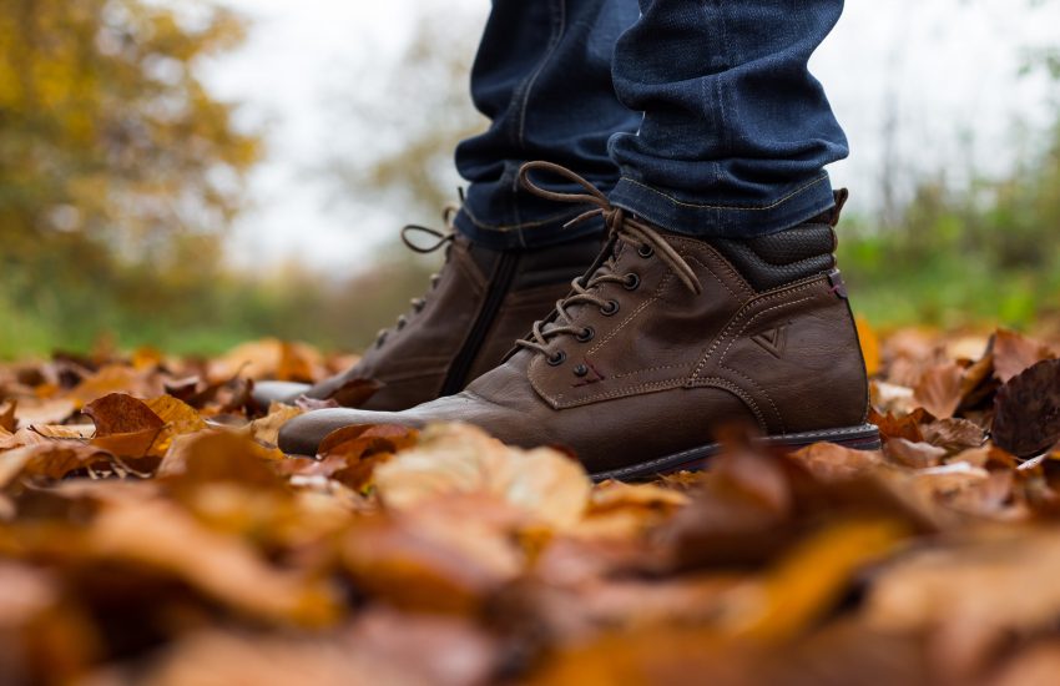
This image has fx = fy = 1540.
How long is the jean cuff at (x=725, y=215) from one end to the other?
Approximately 0.111 m
Camera distance of the jean cuff at (x=725, y=215)?
Approximately 0.788 m
What does the brown leather boot at (x=669, y=353) measure lengthwise?
Approximately 0.296 m
When you look at this photo, can you tell me which of the two, the dry brown leaf at (x=206, y=563) or the boot sole at (x=773, y=444), is positioned farther away from the camera that took it?
The boot sole
